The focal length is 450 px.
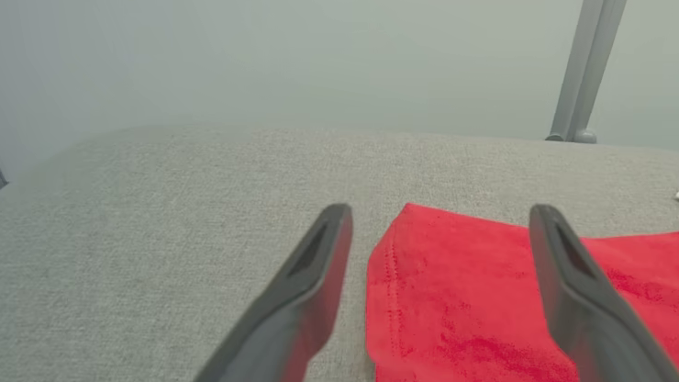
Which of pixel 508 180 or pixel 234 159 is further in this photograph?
pixel 234 159

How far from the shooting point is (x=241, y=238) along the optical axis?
30.1cm

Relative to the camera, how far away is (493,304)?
0.22 meters

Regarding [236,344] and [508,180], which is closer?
[236,344]

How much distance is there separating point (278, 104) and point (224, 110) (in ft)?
0.30

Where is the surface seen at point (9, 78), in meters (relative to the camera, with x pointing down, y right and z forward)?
(-0.179, -0.516, 0.805)

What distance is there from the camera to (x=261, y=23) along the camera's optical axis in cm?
69.2

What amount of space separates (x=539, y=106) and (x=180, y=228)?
594 mm

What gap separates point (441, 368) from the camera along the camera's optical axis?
7.80 inches

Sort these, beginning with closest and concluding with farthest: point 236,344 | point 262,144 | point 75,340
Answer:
point 236,344, point 75,340, point 262,144

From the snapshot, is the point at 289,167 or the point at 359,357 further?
the point at 289,167

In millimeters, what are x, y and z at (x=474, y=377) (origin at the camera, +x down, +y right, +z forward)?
(84, 61, 193)

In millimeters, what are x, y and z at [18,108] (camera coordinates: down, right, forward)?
(-136, -520, 836)

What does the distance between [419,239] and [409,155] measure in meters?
0.15

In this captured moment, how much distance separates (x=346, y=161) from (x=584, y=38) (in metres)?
0.49

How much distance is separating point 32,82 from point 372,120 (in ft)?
1.79

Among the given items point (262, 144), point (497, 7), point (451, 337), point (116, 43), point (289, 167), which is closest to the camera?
point (451, 337)

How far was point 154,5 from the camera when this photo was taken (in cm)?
70.3

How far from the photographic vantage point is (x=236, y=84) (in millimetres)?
751

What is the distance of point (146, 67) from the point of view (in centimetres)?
75.9

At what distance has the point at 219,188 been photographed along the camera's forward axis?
354mm

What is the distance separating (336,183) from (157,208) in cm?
12.4

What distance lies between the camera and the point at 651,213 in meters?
0.30
